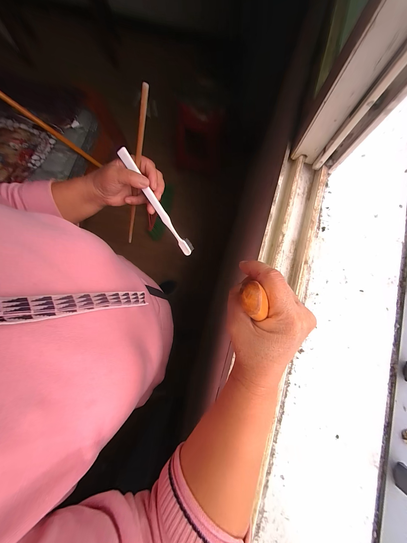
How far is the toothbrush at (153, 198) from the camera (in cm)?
32.0
